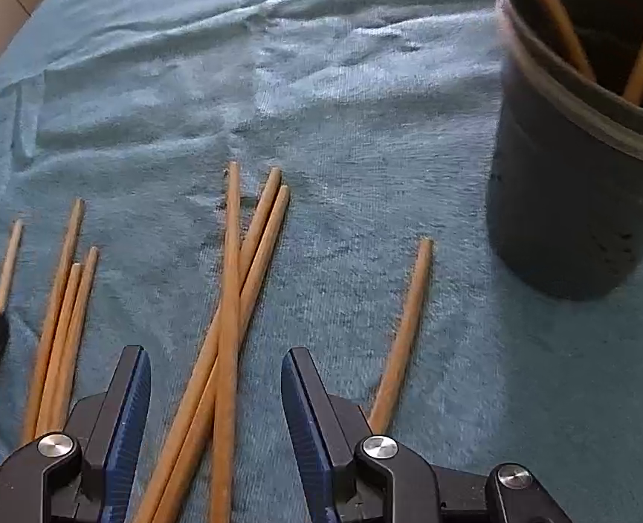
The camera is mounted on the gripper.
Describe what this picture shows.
Several thin wooden sticks lie on a wrinkled blue-grey cloth near a dark cup with more sticks in it, with black gripper fingers at the bottom edge.
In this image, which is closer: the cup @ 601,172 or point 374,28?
That's the cup @ 601,172.
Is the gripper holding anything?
No, the gripper's fingers are open and nothing is clearly held between them.
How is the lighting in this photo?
Fairly dim and soft
